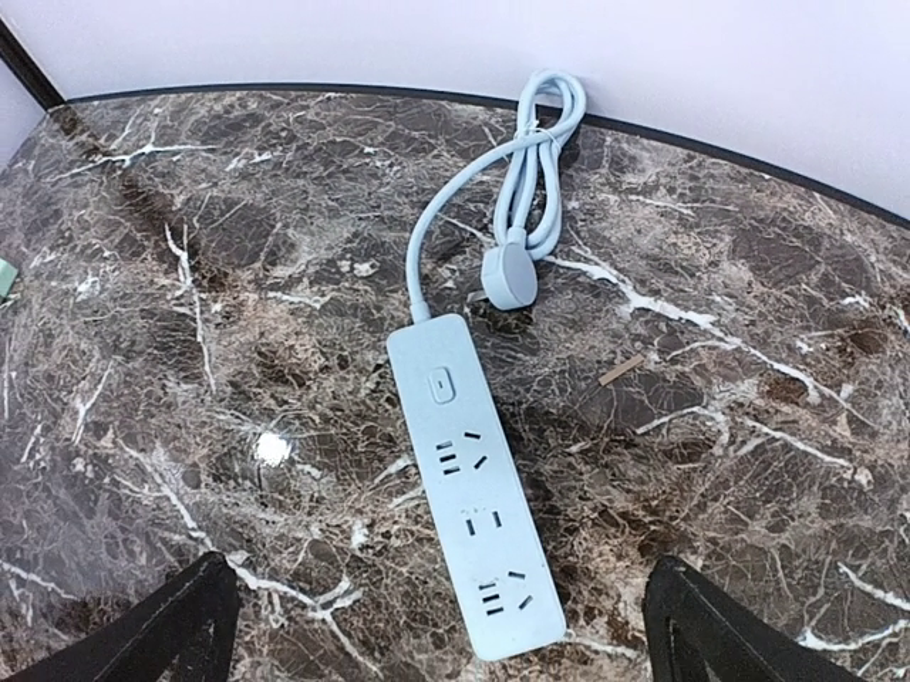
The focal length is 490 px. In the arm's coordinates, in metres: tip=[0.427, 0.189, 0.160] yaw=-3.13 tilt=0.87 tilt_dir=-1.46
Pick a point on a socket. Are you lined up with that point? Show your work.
Socket: pixel (501, 576)
Spot straight below the gripper: (475, 567)
Offset right in the image ≈ 0.011 m
Offset up in the image ≈ -0.004 m
Image right, in the arm's axes = (cos(yaw), sin(yaw)) = (cos(-3.13), sin(-3.13)) = (-1.000, -0.012)
Image up, in the arm's axes = (-sin(yaw), cos(yaw)) = (0.012, -1.000)
Move = offset right × image right + offset up × image up = 0.011 × (-1.000, -0.012) + (-0.004) × (0.012, -1.000) = (-0.011, 0.004) m
New position = tip + move = (0.427, 0.189) + (-0.011, 0.004) = (0.416, 0.193) m
Distance to move = √((-0.011)² + 0.004²) = 0.012 m
Lined up (within 0.02 m)? 0.012 < 0.02, so yes
